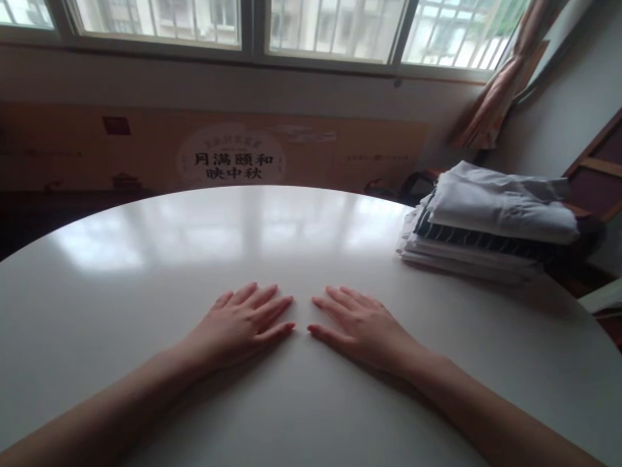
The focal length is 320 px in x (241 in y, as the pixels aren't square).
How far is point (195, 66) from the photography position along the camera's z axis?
132.6 centimetres

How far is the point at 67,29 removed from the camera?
3.701ft

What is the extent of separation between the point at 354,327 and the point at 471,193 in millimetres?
298

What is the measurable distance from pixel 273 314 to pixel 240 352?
2.61 inches

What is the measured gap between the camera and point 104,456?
212 mm

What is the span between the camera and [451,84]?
5.311 feet

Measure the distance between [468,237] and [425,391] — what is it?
0.886 feet

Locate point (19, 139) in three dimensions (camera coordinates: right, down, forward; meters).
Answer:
(-1.150, -0.485, 1.247)

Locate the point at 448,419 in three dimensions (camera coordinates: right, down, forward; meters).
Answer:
(0.118, 0.213, 0.271)

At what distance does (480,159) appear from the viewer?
1.916 meters

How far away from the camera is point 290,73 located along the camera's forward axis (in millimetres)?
1420

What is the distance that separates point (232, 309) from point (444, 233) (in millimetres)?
321

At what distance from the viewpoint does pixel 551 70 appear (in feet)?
5.227

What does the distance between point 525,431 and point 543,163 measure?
1755 millimetres

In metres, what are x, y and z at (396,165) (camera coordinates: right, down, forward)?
(0.483, -0.502, 1.867)

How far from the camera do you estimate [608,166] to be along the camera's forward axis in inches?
55.63

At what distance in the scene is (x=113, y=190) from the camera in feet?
5.172
